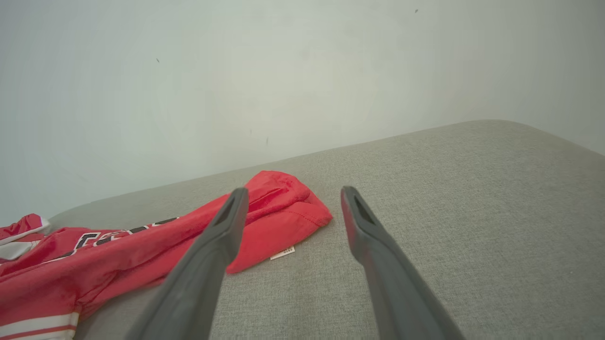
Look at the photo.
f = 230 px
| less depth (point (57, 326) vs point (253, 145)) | Point (57, 326). |
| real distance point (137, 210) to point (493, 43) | 0.782 metres. |
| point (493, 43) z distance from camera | 0.472 metres. |
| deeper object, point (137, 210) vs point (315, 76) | Point (315, 76). |
